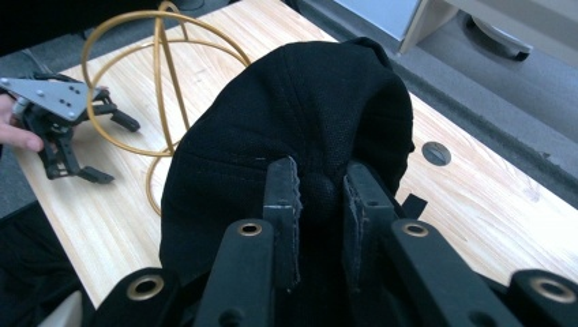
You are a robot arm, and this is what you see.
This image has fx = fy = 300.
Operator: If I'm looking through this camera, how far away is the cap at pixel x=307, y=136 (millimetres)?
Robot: Around 112 millimetres.
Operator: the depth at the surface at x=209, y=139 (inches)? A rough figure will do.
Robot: 5 inches, roughly.
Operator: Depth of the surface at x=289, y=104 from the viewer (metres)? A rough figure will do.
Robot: That's 0.12 metres.
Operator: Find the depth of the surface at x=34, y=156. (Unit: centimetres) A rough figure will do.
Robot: About 44 centimetres.
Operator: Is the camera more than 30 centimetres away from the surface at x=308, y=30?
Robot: Yep
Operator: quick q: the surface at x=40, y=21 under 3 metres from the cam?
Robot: Yep
